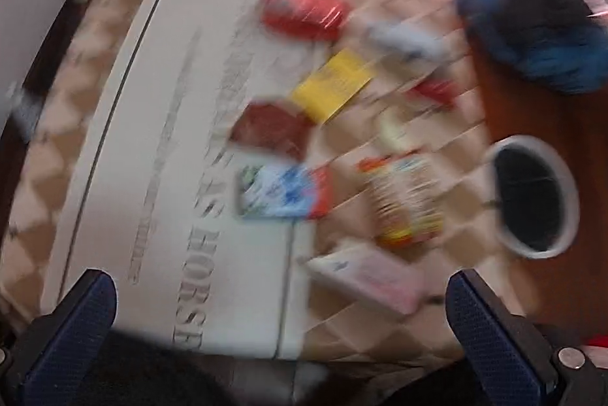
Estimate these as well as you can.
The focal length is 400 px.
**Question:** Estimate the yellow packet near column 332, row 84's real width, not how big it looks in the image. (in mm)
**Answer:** Around 56 mm across.

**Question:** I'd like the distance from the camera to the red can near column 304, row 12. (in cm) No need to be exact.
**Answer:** It's roughly 46 cm from the lens.

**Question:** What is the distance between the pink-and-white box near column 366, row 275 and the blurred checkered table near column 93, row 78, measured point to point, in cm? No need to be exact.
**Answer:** Roughly 38 cm in a straight line.

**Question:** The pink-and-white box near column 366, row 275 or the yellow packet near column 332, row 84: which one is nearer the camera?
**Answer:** Closer: the pink-and-white box

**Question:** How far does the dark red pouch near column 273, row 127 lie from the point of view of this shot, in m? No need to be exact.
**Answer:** Estimated at 0.42 m.

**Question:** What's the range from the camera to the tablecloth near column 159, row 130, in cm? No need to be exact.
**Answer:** Roughly 42 cm from the viewpoint.

